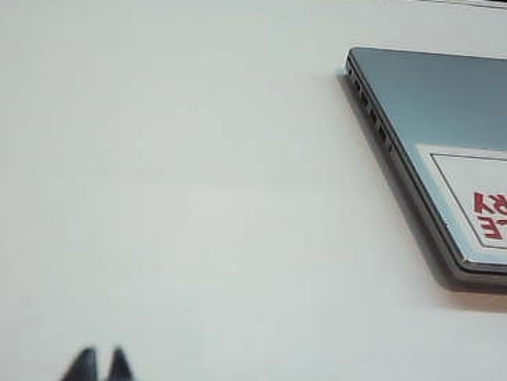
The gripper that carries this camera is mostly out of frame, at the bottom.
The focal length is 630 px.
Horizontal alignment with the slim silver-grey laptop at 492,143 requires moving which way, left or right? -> Right
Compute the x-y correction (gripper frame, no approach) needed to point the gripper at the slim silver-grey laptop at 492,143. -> Right by 20.6 centimeters, down by 12.4 centimeters
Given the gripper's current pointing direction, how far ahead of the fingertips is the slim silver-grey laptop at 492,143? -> 27.2 centimeters
